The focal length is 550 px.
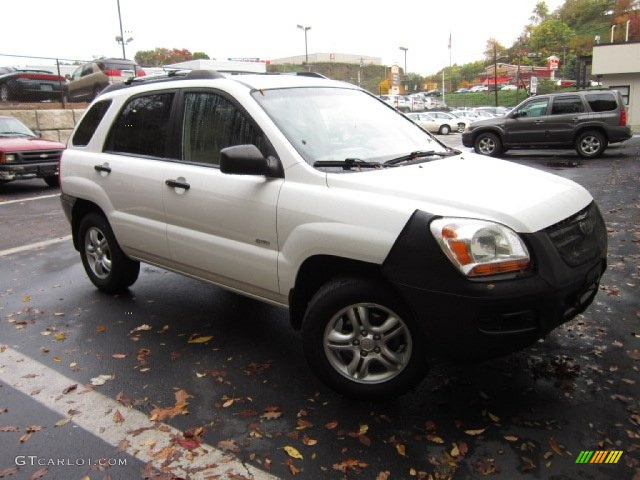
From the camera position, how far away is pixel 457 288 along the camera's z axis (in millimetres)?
2723

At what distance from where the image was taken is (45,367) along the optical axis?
385 centimetres

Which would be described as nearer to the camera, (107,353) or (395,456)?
(395,456)

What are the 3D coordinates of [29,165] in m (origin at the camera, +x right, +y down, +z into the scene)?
(-6.54, -1.68, 12.27)

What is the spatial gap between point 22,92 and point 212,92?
19.2 metres

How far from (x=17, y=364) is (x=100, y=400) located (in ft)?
3.22

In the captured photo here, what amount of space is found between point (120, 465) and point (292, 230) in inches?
62.0

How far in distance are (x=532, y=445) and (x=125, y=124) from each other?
400 centimetres

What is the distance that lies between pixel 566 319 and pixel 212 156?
2.58 m

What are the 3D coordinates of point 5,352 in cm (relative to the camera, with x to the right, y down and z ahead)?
(-237, 85, 412)

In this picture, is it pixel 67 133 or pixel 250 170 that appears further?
pixel 67 133

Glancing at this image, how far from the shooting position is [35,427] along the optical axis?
3109mm

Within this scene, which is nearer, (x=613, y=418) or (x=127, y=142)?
(x=613, y=418)

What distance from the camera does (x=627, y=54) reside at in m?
31.0

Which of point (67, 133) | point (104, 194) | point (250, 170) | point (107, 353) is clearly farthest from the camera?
point (67, 133)

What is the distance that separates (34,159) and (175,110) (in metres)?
9.78

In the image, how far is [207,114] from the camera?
13.3ft

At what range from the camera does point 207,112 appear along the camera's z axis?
160 inches

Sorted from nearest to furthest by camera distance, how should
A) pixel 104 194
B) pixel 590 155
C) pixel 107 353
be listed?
pixel 107 353, pixel 104 194, pixel 590 155

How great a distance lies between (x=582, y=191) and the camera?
3.50 metres

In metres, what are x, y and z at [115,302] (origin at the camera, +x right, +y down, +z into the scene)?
(-1.91, 0.59, 5.12)

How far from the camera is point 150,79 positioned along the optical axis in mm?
4785

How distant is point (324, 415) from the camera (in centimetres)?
315
